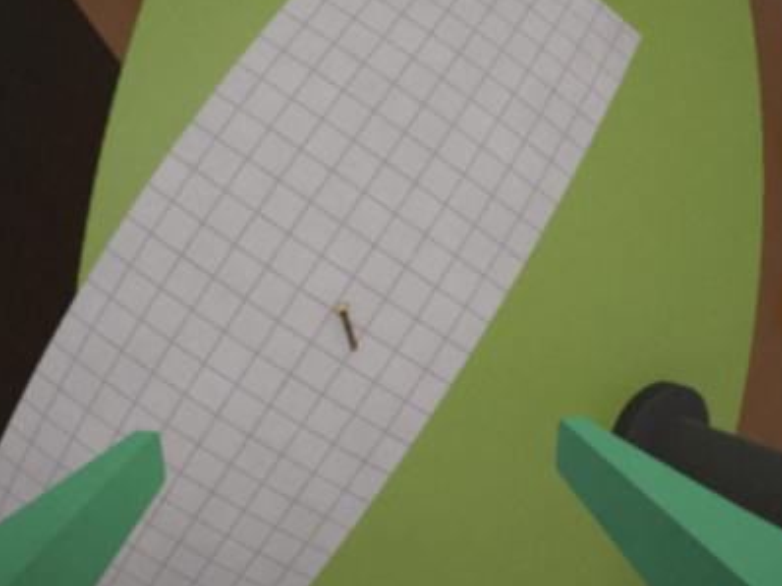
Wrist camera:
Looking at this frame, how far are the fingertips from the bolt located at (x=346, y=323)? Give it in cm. 17.3 cm.
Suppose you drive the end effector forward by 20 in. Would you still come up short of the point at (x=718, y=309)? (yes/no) No.
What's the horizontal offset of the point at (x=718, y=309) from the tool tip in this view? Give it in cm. 28.6 cm right.
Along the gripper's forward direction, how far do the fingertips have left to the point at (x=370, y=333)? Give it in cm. 18.1 cm.
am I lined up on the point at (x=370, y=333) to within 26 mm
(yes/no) Yes.
